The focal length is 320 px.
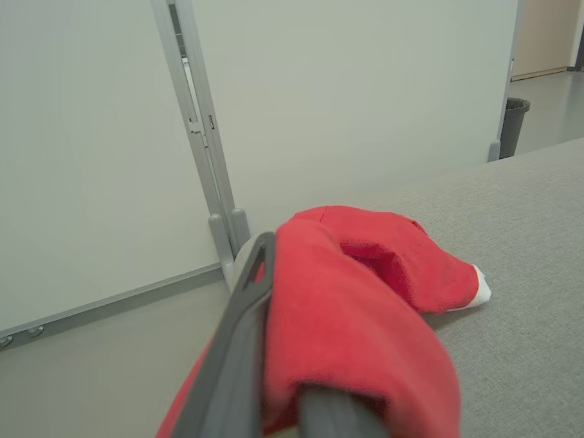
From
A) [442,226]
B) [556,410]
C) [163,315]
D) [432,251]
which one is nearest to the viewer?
[556,410]

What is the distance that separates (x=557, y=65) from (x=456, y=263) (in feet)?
13.642

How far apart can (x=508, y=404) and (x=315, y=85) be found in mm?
775

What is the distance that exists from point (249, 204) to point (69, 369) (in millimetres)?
629

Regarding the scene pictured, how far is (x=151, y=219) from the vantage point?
2.679 feet

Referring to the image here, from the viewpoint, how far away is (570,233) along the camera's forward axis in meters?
0.415

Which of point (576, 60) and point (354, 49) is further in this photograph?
point (576, 60)

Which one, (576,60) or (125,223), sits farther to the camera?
(576,60)

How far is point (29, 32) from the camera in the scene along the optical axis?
1.858 ft

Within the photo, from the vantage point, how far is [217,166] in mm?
826

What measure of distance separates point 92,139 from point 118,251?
300 millimetres

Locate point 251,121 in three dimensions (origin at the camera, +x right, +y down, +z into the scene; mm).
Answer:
(-106, -255, 811)

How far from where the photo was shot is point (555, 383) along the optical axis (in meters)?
0.262

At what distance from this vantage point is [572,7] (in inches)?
118.53

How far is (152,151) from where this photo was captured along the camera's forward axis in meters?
0.751

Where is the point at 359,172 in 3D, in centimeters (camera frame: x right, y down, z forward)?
(21.1, -14.5, 100.1)

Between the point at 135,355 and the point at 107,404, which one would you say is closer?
the point at 107,404

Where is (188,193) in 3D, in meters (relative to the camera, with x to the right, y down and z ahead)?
(-0.278, -0.068, 0.828)

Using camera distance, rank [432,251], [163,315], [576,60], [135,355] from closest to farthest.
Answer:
1. [432,251]
2. [135,355]
3. [163,315]
4. [576,60]

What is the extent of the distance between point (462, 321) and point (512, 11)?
1.100 metres

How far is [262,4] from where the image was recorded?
0.712 metres

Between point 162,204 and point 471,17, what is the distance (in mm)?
1031

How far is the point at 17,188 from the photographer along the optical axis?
66.3 cm
